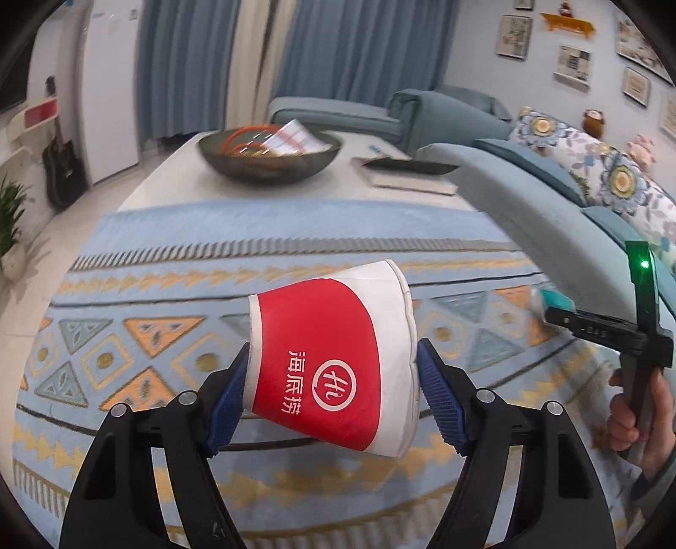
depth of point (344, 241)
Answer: 31.5 centimetres
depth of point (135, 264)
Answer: 23.2 centimetres
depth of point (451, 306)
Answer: 25.6 centimetres
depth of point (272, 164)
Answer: 34.5 centimetres
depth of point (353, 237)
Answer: 32.4 centimetres
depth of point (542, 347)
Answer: 22.5 centimetres
